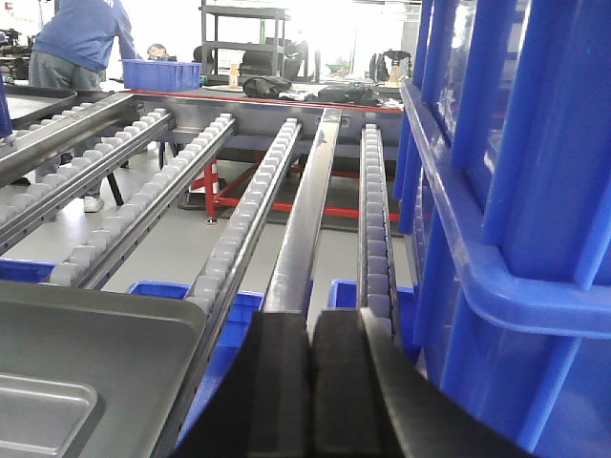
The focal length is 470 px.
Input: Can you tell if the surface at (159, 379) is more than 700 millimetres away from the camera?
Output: Nope
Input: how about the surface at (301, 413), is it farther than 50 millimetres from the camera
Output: Yep
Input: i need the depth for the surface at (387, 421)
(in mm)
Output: Approx. 74 millimetres
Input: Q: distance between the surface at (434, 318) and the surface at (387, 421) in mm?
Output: Approx. 311 millimetres
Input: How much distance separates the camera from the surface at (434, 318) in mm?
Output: Approx. 367 millimetres
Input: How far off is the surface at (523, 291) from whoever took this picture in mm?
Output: Approx. 199 millimetres
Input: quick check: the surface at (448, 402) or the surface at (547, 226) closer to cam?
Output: The surface at (448, 402)
